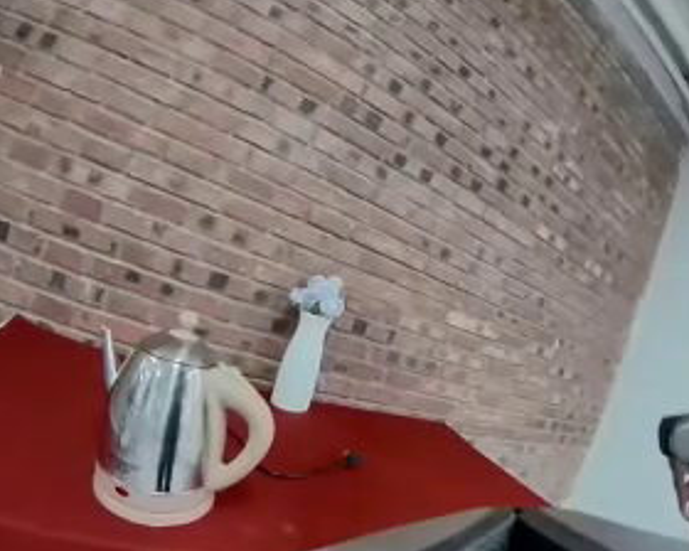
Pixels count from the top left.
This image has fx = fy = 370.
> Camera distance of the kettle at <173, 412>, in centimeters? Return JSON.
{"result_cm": 43.5}
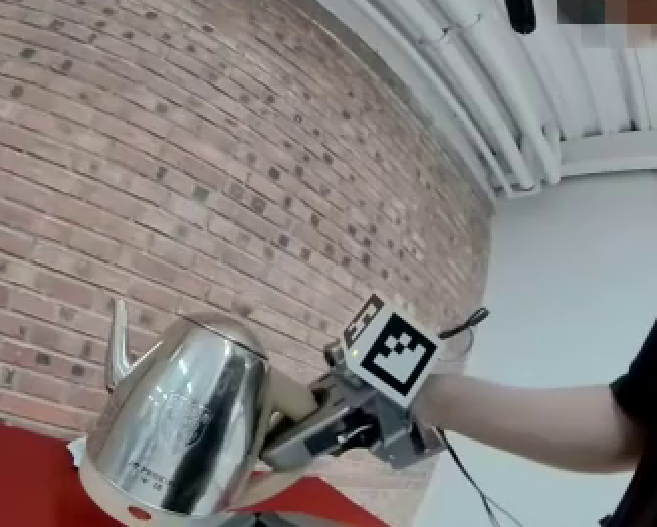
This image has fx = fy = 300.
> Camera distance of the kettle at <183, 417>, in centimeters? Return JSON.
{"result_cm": 19.8}
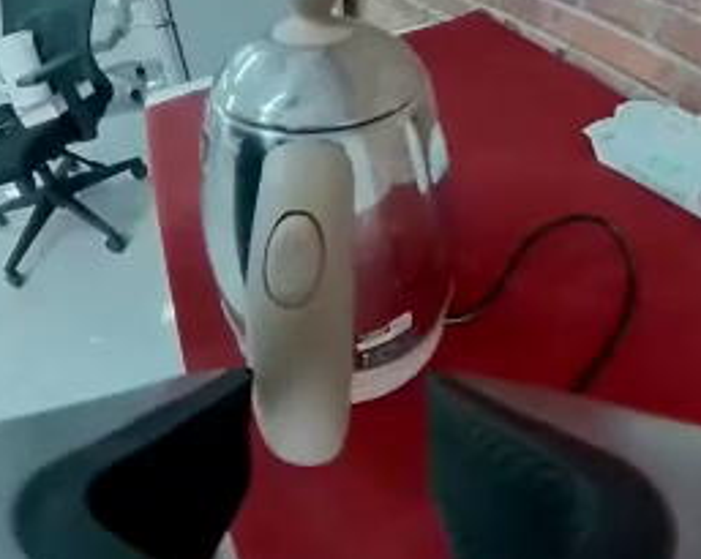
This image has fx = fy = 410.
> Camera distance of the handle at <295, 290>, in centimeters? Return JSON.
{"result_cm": 11.6}
